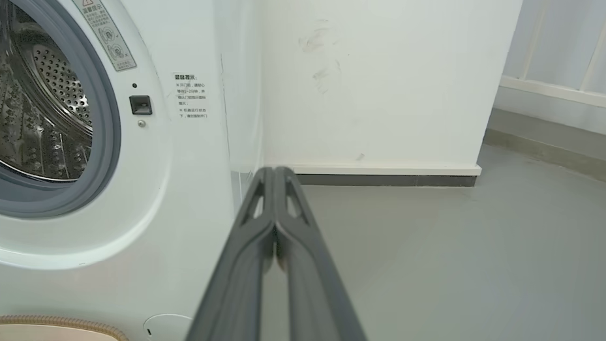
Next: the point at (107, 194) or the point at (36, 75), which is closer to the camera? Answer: the point at (107, 194)
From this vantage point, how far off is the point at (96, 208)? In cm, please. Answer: 41.7cm
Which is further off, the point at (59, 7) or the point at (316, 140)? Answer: the point at (316, 140)
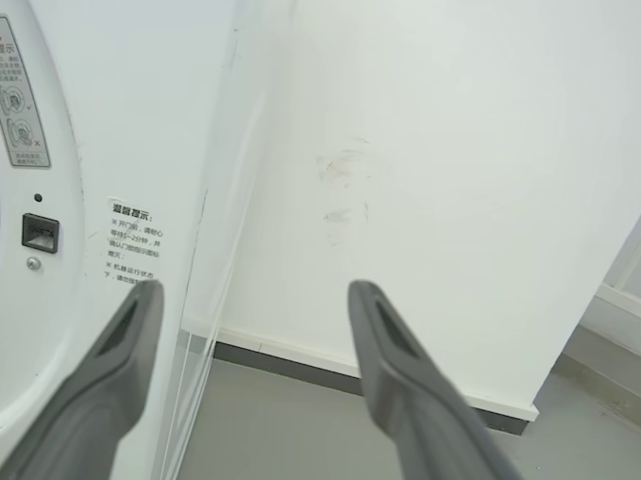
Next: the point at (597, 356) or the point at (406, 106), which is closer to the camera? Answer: the point at (406, 106)
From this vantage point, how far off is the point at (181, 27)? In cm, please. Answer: 21.6cm
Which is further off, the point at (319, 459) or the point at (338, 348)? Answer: the point at (338, 348)
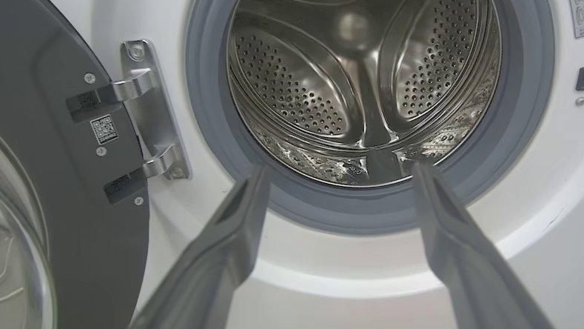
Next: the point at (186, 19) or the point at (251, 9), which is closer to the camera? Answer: the point at (186, 19)
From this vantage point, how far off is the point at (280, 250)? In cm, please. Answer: 44.2cm
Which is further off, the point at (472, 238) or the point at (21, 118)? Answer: the point at (21, 118)
